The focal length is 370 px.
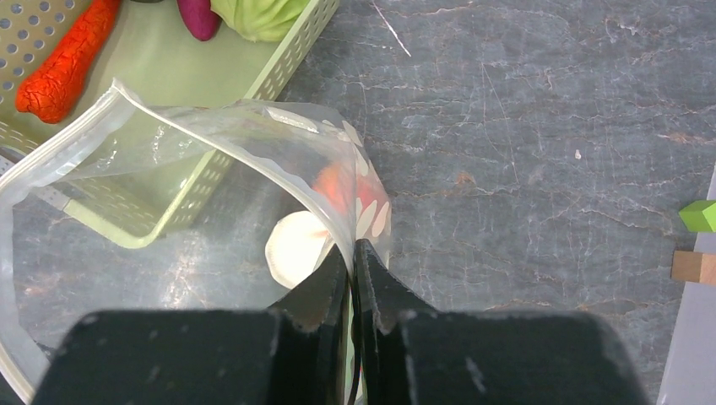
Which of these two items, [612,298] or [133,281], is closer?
[133,281]

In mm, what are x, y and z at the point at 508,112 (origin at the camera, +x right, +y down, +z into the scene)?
(155, -93, 370)

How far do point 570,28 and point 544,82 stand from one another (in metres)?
0.066

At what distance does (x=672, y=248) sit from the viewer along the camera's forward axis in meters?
0.377

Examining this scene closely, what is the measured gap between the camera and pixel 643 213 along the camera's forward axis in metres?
0.376

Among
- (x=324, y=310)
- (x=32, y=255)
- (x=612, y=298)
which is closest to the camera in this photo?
(x=324, y=310)

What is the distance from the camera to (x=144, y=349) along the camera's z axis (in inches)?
1.26

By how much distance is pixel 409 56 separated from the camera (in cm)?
36.5

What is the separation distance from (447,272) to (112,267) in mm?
316

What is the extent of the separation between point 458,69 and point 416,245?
183mm

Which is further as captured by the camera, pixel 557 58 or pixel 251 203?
pixel 557 58

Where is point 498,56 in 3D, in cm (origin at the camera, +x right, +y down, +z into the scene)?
(14.6, -15.1, 37.2)

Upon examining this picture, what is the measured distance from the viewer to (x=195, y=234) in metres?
0.343

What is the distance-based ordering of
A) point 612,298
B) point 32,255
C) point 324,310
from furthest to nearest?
point 612,298, point 32,255, point 324,310

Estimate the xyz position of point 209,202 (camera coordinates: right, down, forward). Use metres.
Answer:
(-0.139, -0.001, 0.345)

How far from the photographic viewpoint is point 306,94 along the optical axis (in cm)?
35.6

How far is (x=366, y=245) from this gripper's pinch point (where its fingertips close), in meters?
0.018

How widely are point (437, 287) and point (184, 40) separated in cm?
34.1

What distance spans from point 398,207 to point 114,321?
33.0cm

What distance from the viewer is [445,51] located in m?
0.368

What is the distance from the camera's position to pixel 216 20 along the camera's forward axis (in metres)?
0.338

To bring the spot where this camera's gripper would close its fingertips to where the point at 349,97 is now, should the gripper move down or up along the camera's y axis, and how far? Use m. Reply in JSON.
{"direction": "up", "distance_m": 0.121}

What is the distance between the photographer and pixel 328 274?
0.103 meters

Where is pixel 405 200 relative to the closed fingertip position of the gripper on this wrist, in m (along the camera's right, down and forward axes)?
(0.050, -0.020, 0.209)

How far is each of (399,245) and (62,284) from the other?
315 mm

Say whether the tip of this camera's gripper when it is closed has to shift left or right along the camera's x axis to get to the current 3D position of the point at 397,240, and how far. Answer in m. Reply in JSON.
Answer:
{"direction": "right", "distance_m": 0.042}

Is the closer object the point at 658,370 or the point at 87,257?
the point at 87,257
